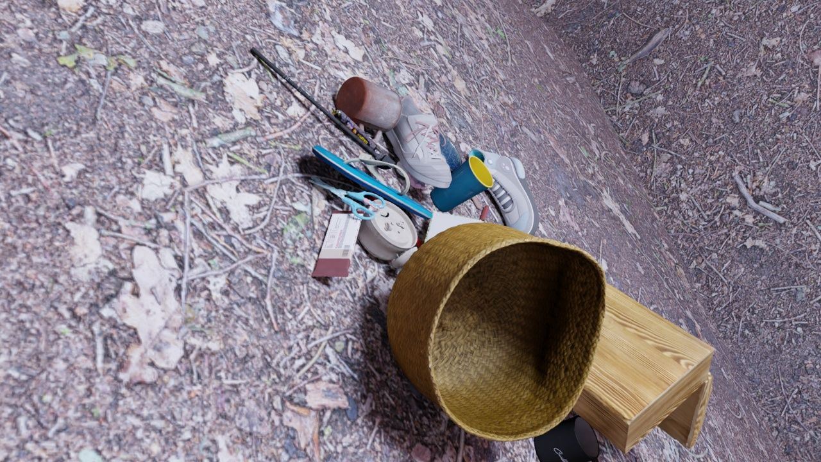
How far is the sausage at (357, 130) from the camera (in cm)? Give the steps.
Edge pixels: (334, 109), (383, 156)
Real size across the view ~ 13.2 cm
Size in the image = sqrt((383 - 334)**2 + (156 - 109)**2) = 68 px
Focal length ~ 590 px
Depth = focal length * real size / size in the image = 590 * 13.2 / 68 = 114.5 cm
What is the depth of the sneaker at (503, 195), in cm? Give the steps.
Edge pixels: (490, 151), (532, 234)
Real size across the view ~ 23.1 cm
Size in the image = sqrt((532 - 490)**2 + (234 - 151)**2) = 93 px
Depth = focal length * real size / size in the image = 590 * 23.1 / 93 = 146.5 cm
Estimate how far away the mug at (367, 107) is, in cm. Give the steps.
Edge pixels: (337, 92), (400, 117)
Real size across the view ~ 13.5 cm
Size in the image = sqrt((400 - 337)**2 + (117 - 92)**2) = 68 px
Depth = focal length * real size / size in the image = 590 * 13.5 / 68 = 117.1 cm
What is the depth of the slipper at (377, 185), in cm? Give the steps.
Edge pixels: (312, 150), (431, 217)
Real size across the view ~ 24.6 cm
Size in the image = sqrt((431 - 312)**2 + (217 - 150)**2) = 137 px
Depth = focal length * real size / size in the image = 590 * 24.6 / 137 = 105.9 cm
